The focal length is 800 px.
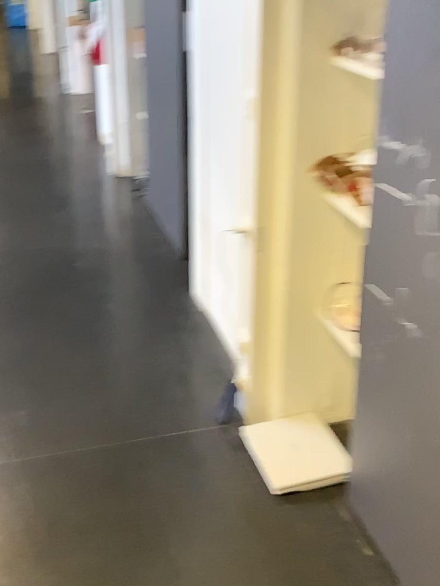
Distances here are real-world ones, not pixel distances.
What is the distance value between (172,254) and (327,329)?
1.73 meters

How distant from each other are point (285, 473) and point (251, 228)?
770mm

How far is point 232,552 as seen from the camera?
87.6 inches

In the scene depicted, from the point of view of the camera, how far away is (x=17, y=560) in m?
2.20

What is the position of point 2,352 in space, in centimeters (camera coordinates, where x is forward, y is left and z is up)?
(324, 87, -24)

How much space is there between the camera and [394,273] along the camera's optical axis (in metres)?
1.95

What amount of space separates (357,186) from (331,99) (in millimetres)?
267

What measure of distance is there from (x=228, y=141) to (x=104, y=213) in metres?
2.00

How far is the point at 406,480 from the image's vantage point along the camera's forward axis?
198 cm

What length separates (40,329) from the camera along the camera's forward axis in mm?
3424

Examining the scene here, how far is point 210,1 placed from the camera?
3.02 meters

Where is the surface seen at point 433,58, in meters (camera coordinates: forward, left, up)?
(1.65, -0.45, 0.50)

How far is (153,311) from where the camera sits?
11.9 ft

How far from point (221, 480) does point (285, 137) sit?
107 centimetres

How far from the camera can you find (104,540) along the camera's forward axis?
227 cm

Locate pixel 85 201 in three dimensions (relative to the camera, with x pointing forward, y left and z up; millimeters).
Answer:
(4979, 835, 569)

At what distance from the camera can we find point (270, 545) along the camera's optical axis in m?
2.25
